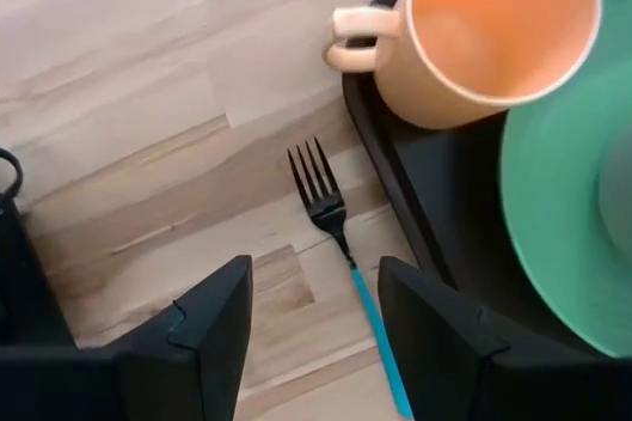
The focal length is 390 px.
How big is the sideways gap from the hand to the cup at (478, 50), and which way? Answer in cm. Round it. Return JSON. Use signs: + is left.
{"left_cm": -11}
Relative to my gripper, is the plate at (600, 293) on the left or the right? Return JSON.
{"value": "right"}
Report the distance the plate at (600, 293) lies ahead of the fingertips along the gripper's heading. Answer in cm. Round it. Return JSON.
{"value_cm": 13}
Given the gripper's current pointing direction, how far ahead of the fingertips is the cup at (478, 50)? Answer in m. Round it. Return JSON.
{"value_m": 0.17}
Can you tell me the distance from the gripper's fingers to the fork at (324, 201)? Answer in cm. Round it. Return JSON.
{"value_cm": 16}
